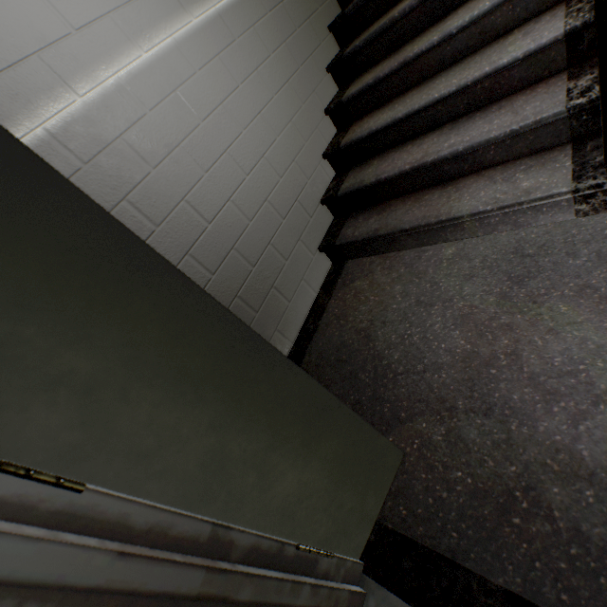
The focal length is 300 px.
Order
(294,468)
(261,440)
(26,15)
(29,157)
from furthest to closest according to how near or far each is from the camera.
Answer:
(26,15)
(294,468)
(261,440)
(29,157)

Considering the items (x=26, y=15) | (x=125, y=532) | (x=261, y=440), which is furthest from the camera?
(x=26, y=15)

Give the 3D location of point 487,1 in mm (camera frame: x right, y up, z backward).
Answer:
(911, 1499, -1506)

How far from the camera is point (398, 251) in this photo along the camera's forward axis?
1.85m

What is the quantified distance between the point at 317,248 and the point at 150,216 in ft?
3.59

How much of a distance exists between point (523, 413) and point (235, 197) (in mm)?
1588

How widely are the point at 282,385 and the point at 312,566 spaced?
1.75 feet

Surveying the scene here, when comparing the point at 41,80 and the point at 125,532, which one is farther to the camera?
the point at 41,80

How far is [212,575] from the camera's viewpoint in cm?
60

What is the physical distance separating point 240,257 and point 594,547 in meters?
1.64

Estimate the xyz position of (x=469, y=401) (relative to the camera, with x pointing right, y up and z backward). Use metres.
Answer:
(0.60, -0.35, -1.10)

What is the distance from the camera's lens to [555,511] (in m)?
0.81

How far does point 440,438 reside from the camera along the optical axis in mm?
1080

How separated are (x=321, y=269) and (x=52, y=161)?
149 centimetres

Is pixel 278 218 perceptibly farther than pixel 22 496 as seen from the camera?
Yes

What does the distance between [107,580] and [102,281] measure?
470mm

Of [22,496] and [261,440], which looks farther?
[261,440]

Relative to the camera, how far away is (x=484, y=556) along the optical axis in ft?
2.74

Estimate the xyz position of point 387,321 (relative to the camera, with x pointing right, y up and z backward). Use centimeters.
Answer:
(43, -10, -156)

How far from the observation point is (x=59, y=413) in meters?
0.47

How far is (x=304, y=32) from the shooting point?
7.00ft

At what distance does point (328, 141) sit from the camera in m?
2.27

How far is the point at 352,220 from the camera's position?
6.79 feet
